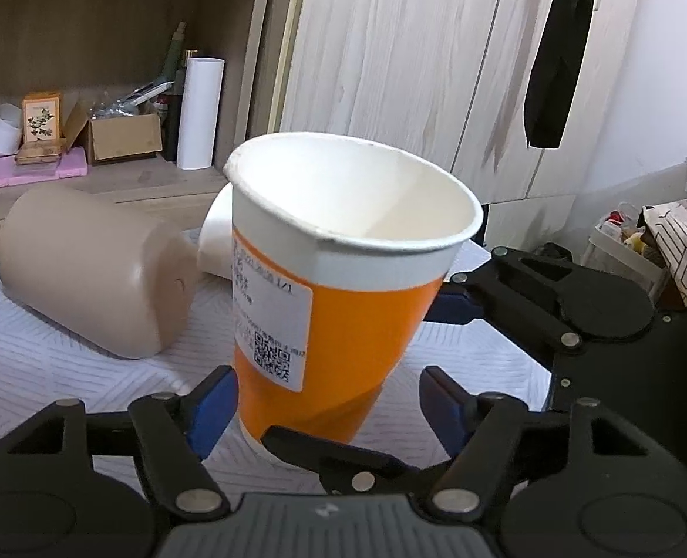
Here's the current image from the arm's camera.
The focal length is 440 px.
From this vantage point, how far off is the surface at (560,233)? 137 centimetres
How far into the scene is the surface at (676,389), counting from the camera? 11 centimetres
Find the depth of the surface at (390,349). 14 centimetres
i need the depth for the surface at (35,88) 58 centimetres
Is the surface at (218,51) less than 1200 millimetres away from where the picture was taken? yes
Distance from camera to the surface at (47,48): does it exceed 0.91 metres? no
